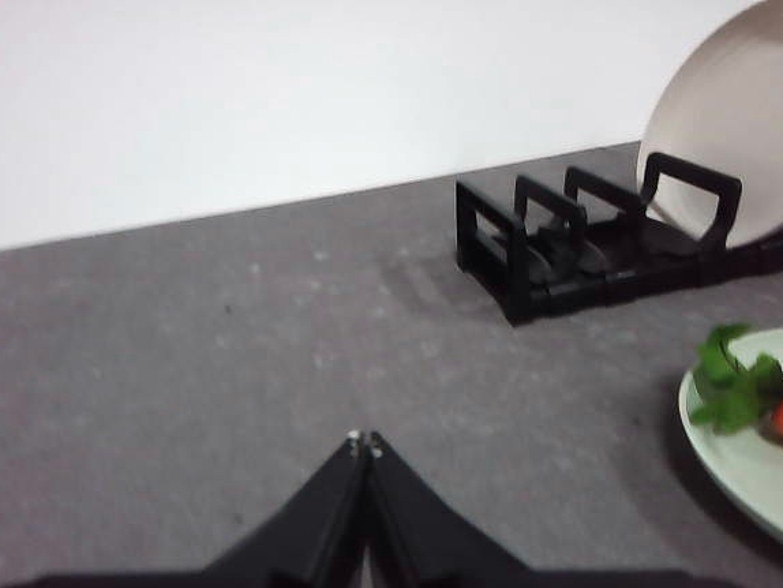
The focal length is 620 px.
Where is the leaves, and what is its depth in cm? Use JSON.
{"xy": [735, 386], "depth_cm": 31.0}
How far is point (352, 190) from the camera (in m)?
0.798
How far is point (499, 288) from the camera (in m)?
0.479
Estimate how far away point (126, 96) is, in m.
0.688
